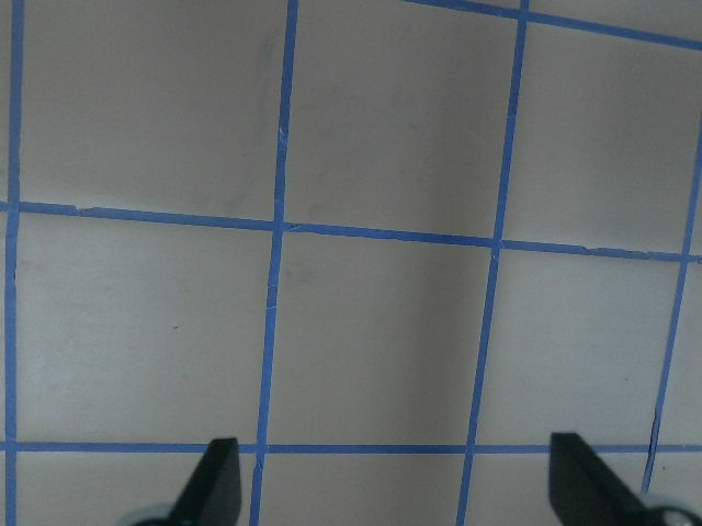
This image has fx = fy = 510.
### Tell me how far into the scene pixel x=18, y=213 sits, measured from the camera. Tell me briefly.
Measured from the camera, pixel x=18, y=213 is 0.474 metres away.

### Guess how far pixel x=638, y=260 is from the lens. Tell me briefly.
The z-distance from the camera to pixel x=638, y=260 is 0.582 metres.

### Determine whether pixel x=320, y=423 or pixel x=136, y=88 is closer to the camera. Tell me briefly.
Measured from the camera, the closer of pixel x=320, y=423 and pixel x=136, y=88 is pixel x=136, y=88.

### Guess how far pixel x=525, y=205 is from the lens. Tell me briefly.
The range from the camera to pixel x=525, y=205 is 0.552 metres.

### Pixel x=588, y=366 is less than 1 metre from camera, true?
Yes

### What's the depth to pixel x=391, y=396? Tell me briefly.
Measured from the camera, pixel x=391, y=396 is 0.557 metres away.

